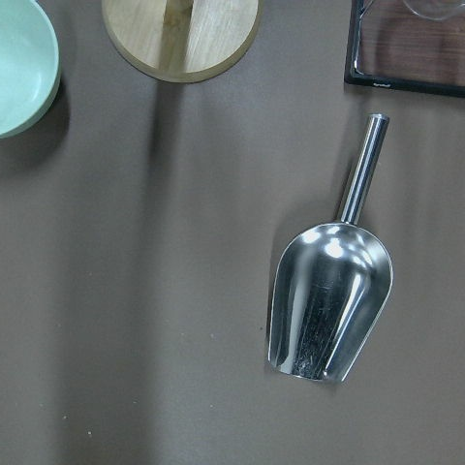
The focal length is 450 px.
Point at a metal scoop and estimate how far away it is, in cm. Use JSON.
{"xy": [332, 283], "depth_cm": 38.9}
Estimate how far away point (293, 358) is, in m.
0.400
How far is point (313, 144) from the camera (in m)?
0.422
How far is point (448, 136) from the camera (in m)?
0.424
